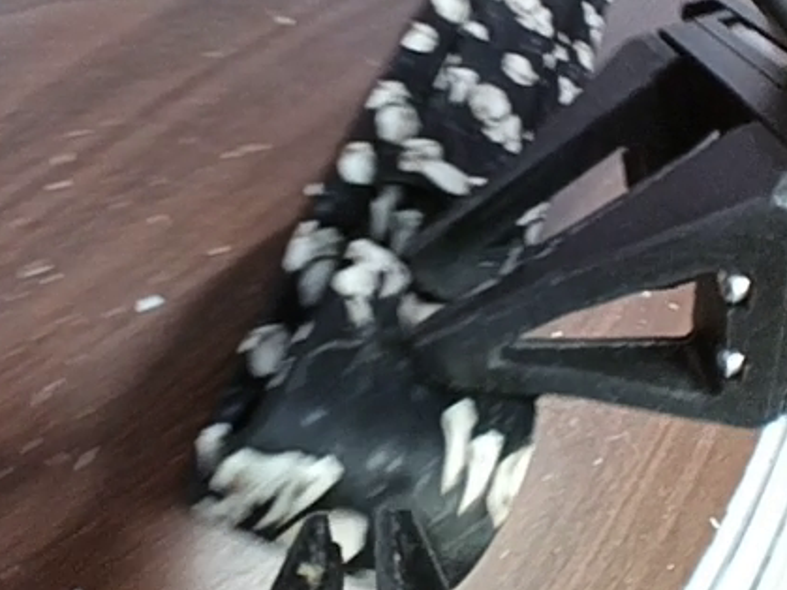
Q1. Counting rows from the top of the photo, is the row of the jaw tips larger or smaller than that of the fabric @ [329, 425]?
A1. larger

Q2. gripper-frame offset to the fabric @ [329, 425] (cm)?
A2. 0.6 centimeters left, 0.5 centimeters up, 2.1 centimeters forward

